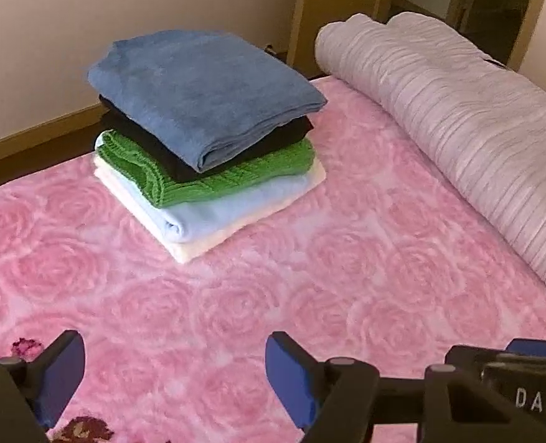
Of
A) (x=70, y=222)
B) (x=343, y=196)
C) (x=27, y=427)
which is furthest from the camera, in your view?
(x=343, y=196)

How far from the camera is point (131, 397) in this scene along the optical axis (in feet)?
1.586

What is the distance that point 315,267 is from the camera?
0.692 m

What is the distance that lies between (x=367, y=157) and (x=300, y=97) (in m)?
0.330

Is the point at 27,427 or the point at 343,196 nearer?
the point at 27,427

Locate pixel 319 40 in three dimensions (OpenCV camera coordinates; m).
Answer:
(0.126, -0.439, 1.075)

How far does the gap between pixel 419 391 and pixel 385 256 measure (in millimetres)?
667

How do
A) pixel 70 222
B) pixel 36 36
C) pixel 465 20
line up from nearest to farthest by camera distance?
1. pixel 70 222
2. pixel 36 36
3. pixel 465 20

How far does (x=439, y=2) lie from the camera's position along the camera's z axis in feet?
10.046

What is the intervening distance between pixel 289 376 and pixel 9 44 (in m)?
1.496

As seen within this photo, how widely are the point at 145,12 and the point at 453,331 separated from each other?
1436 mm

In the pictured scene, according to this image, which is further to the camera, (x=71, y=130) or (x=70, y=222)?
(x=71, y=130)

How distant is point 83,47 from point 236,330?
4.141 feet

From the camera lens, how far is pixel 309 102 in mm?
613

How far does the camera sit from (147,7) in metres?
1.499

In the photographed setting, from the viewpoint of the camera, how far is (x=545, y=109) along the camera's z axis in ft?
3.442

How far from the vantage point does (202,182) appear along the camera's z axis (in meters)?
0.594

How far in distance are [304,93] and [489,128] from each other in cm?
45.0

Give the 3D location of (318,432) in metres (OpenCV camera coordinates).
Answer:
(0.009, 0.036, 0.074)

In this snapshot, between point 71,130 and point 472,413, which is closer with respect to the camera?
point 472,413

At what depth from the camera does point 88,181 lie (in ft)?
2.249

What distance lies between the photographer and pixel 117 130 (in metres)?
0.602

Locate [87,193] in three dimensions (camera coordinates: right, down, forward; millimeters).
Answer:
(-283, -45, 672)
